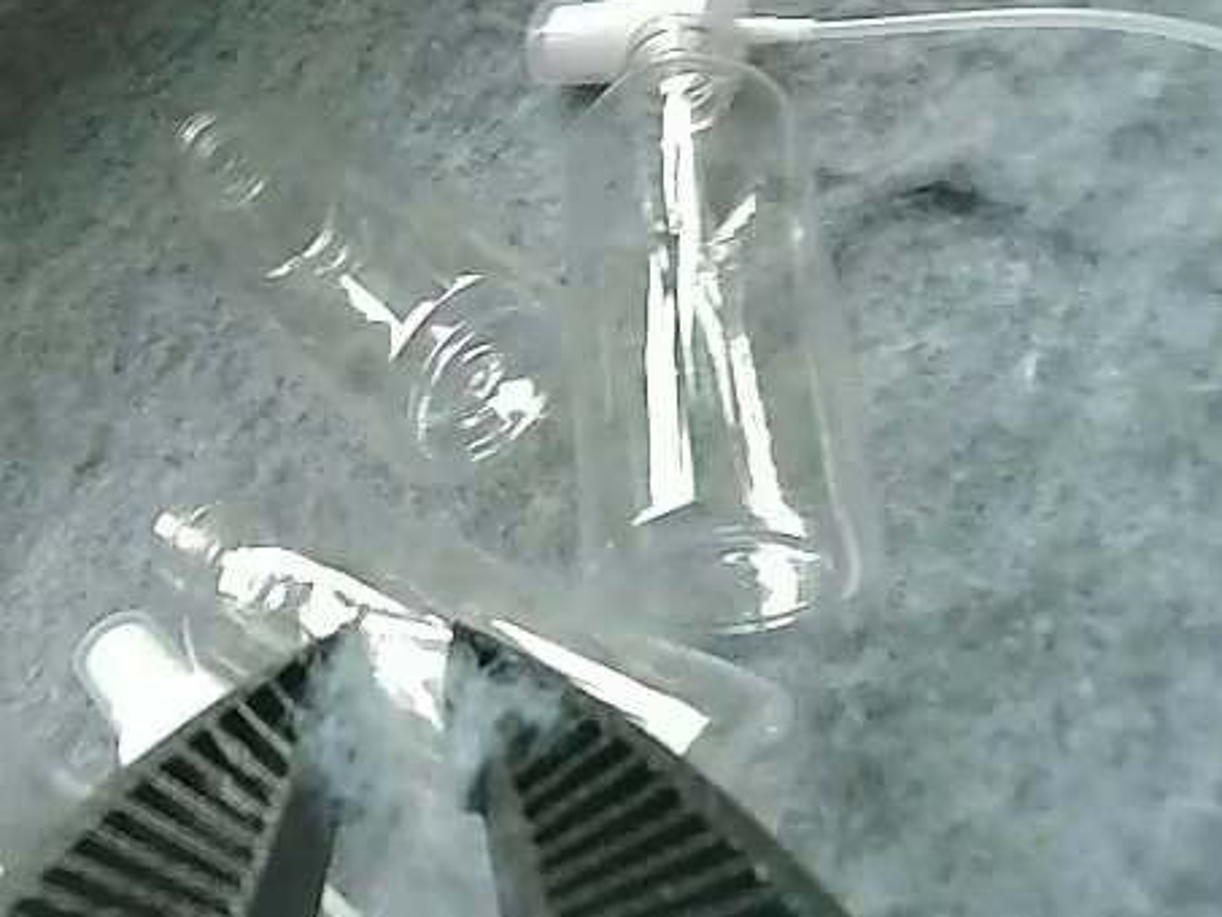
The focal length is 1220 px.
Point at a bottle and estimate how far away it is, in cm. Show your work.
Location: (721, 476)
Edge pixels: (567, 337), (839, 313)
Span in the image = sqrt((839 - 567)^2 + (337 - 313)^2) = 273 px
Actual span: about 4.9 cm
Distance = focal length * actual span / span in the image = 1220 * 4.9 / 273 = 21.9 cm
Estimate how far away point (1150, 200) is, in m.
0.194
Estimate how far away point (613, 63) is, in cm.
24.9
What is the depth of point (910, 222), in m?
0.212
